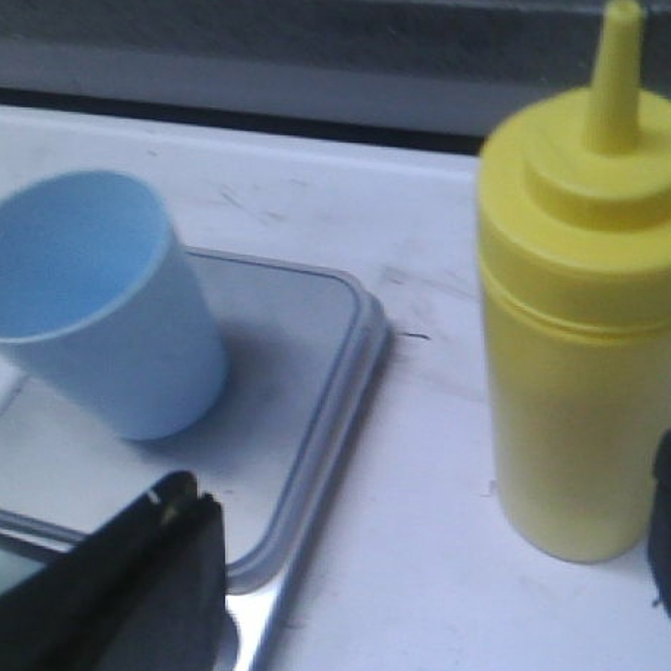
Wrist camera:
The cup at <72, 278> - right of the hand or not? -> no
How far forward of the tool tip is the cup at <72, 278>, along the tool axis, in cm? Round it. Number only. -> 15
